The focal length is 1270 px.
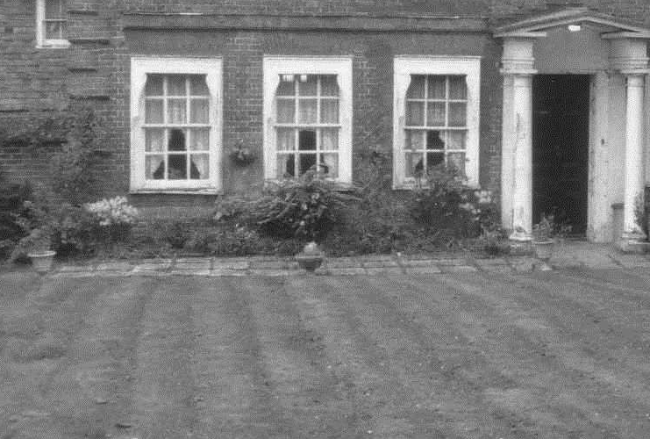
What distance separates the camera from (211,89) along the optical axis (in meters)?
17.9

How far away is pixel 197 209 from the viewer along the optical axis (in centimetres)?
1800

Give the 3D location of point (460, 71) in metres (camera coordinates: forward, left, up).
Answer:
(17.94, -1.92, 2.11)

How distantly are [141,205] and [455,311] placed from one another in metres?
6.61

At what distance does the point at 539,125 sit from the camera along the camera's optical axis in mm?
18816

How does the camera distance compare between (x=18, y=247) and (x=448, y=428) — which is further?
(x=18, y=247)

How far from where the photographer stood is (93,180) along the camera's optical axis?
58.5 ft

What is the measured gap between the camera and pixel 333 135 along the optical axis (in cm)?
1808

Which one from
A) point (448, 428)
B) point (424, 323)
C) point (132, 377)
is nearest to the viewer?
point (448, 428)

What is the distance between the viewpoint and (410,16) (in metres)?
17.8

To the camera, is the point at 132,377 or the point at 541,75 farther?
the point at 541,75

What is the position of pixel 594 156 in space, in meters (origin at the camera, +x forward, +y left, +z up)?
(18.43, -3.96, 0.92)

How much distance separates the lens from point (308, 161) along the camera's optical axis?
18163mm

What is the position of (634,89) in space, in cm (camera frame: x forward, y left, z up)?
(1749, -435, 183)

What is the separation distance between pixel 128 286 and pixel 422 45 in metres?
5.70

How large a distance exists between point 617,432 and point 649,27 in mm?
10747

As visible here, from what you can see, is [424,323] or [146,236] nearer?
[424,323]

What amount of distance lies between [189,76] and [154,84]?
50cm

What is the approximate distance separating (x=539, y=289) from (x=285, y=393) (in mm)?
5412

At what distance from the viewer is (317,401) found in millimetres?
9200

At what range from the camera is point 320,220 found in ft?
56.6

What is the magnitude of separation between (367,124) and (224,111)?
6.63ft

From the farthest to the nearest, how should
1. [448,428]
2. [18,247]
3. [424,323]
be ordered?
[18,247], [424,323], [448,428]
